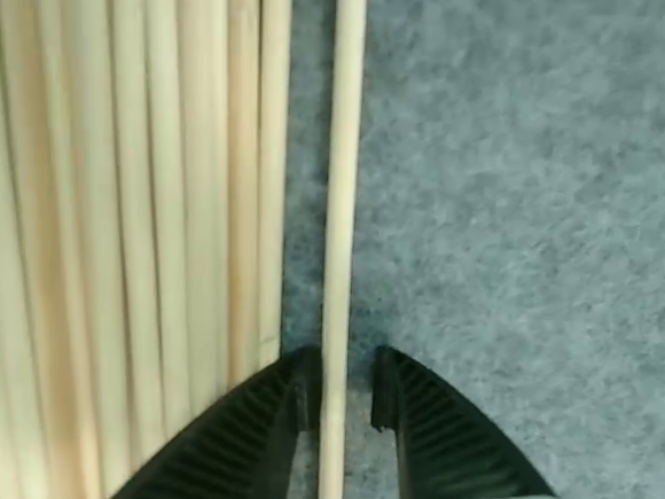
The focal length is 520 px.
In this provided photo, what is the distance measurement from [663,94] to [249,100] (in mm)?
86

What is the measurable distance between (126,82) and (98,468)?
86mm

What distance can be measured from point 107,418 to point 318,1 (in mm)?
99

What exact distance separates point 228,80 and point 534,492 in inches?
3.62

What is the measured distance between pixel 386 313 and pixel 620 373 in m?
0.059

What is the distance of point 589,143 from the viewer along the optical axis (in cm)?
10.7

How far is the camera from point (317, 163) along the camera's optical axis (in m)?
0.110

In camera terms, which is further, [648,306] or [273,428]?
[648,306]

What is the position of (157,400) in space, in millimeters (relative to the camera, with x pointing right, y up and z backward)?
(-39, -34, -117)

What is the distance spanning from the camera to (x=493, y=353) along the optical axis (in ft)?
0.383

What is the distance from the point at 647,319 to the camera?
0.117 metres

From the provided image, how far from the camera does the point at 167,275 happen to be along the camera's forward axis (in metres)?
0.110

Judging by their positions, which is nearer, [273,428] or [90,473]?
[273,428]

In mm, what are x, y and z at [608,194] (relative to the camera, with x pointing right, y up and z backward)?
(60, 12, -110)

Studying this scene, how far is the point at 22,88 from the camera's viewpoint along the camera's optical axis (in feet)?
0.328

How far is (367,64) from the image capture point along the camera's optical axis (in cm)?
10.4

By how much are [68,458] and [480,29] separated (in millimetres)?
128

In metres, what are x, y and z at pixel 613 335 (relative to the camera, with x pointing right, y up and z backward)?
(0.065, -0.020, -0.117)

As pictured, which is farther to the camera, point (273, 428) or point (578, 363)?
point (578, 363)

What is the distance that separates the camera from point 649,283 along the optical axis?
115 mm

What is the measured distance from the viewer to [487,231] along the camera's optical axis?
0.110 metres
